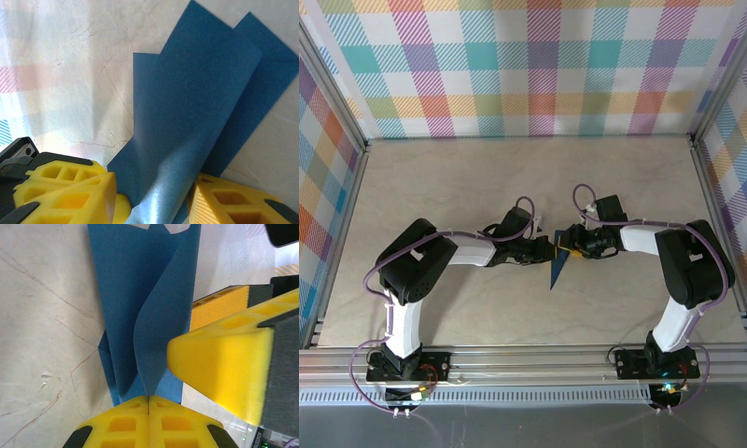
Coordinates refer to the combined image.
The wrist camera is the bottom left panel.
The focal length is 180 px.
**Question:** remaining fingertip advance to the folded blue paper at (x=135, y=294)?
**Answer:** About 2.5 centimetres, forward only.

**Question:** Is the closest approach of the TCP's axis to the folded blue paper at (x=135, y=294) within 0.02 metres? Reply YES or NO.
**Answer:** NO

